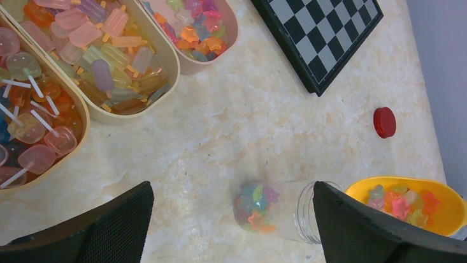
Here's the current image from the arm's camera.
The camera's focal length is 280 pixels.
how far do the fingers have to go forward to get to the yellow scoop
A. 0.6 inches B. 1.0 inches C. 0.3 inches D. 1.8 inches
D
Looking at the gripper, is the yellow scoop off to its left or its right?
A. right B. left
A
